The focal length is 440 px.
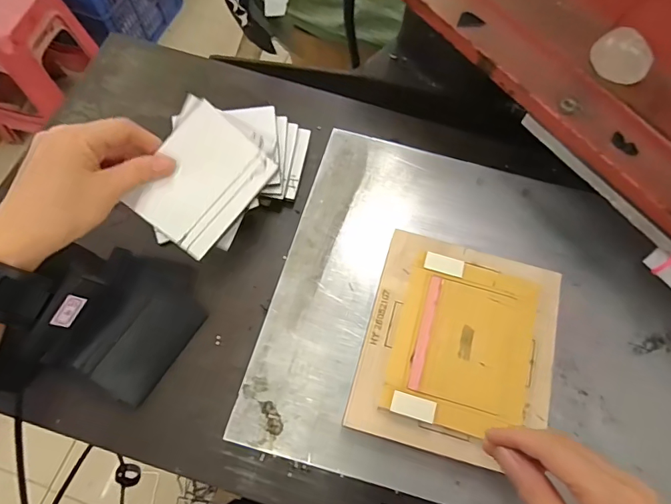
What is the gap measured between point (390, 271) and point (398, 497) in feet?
0.622

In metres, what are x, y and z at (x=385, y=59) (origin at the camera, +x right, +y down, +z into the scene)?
(0.073, -0.278, 0.642)

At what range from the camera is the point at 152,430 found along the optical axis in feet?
1.310

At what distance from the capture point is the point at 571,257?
0.432 meters

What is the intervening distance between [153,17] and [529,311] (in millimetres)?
1985

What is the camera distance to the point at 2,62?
4.288 feet

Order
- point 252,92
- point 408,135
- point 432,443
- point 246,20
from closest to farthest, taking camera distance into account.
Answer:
1. point 432,443
2. point 408,135
3. point 252,92
4. point 246,20

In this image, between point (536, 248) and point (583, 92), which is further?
point (536, 248)

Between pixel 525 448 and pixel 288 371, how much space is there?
194 millimetres

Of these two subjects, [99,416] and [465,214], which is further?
[465,214]

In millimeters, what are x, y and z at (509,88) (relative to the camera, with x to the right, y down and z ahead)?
(159, -150, 400)

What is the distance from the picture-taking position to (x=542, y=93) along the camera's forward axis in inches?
15.09

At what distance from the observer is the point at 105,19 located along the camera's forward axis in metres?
1.622

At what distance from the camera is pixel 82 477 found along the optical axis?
0.728 m

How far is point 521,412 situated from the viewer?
34.9 cm

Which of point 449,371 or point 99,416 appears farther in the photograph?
point 99,416

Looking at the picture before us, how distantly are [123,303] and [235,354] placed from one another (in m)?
0.114

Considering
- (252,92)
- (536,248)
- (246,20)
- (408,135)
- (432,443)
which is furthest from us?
(246,20)

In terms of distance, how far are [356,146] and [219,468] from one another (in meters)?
0.332

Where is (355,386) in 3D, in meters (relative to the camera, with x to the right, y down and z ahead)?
(0.017, 0.109, 0.363)

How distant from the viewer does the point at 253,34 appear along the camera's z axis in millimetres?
1166

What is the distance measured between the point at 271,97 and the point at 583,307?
1.459ft

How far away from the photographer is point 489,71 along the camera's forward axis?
405mm
